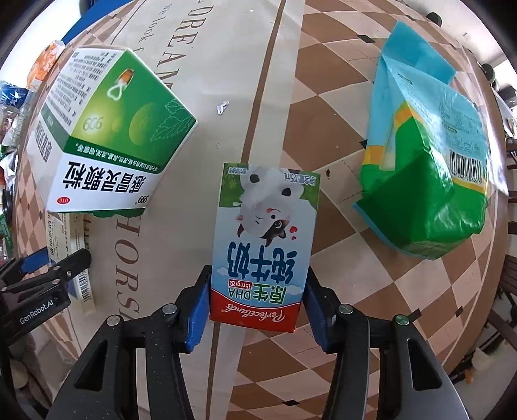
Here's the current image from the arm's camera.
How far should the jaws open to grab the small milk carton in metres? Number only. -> 0.049
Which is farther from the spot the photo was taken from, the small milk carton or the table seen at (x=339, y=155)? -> table
